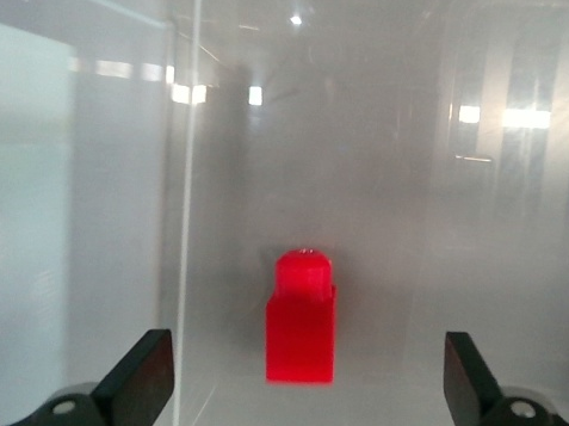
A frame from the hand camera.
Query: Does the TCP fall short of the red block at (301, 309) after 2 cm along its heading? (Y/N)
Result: Y
